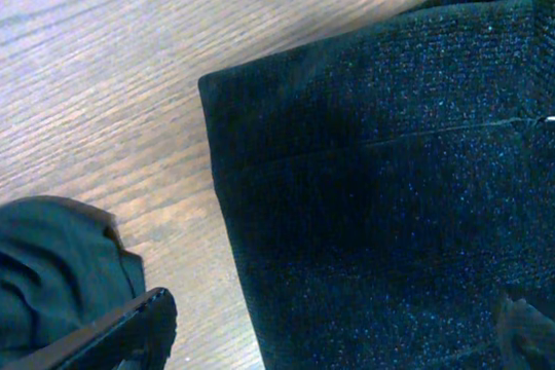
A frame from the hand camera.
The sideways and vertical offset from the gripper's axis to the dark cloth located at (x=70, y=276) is 7.0in to the left and 3.3in down.
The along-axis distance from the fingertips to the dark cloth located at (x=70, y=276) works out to 4.2in.
